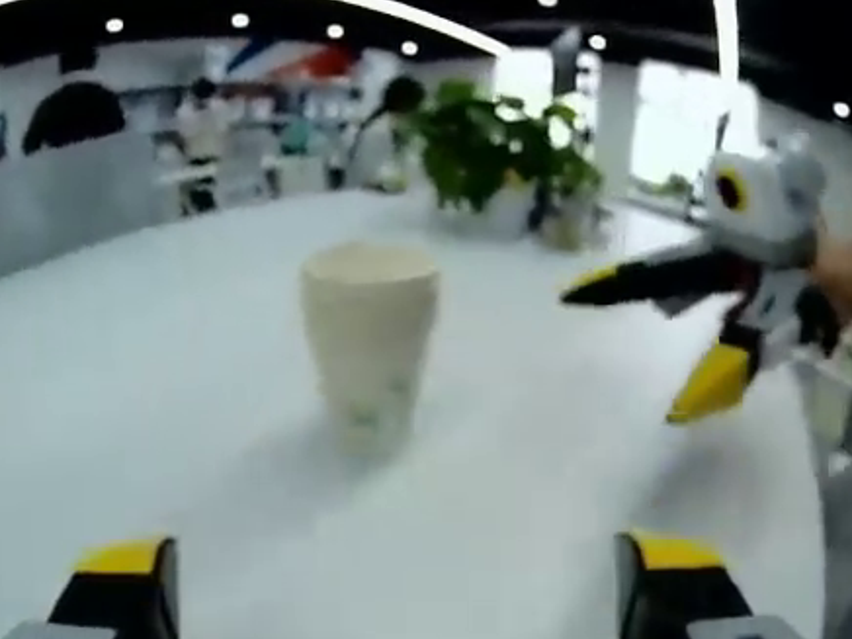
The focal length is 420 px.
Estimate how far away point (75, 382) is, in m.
0.303
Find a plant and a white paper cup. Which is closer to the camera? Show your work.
Plant: pixel (481, 145), depth: about 61.2 cm
White paper cup: pixel (368, 294), depth: about 18.5 cm
Depths: 18.5 < 61.2
Answer: white paper cup
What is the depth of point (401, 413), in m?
0.234
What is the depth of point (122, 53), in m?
2.966
